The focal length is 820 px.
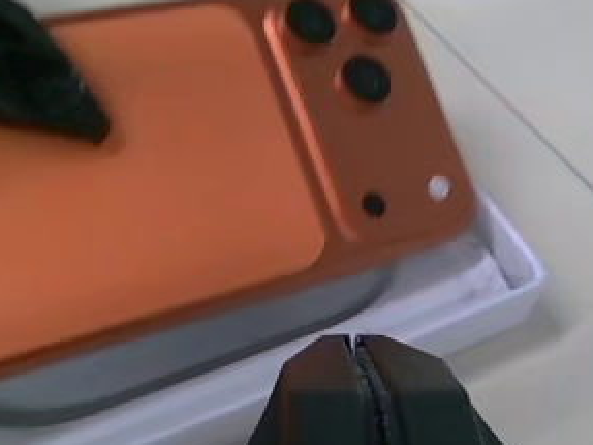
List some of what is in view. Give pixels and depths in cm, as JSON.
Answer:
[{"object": "phone", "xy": [44, 218], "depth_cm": 16.7}]

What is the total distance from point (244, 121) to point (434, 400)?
128 millimetres

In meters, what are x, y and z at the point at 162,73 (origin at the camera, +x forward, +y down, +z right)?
(0.189, -0.033, -0.031)

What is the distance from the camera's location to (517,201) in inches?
10.38

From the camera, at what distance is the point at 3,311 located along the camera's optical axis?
0.520 feet

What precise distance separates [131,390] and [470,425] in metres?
0.13

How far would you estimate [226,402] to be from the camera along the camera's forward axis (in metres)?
0.19

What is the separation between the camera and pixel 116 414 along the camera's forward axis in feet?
0.62

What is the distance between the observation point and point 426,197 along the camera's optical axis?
208 millimetres

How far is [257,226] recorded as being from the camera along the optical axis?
18.5cm

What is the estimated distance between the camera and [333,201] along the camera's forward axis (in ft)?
0.64

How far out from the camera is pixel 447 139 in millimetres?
217

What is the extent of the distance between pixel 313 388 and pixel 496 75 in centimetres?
25.2

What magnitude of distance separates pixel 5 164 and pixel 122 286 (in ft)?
0.11

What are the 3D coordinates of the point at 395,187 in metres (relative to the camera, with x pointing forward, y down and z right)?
(0.204, -0.008, 0.024)
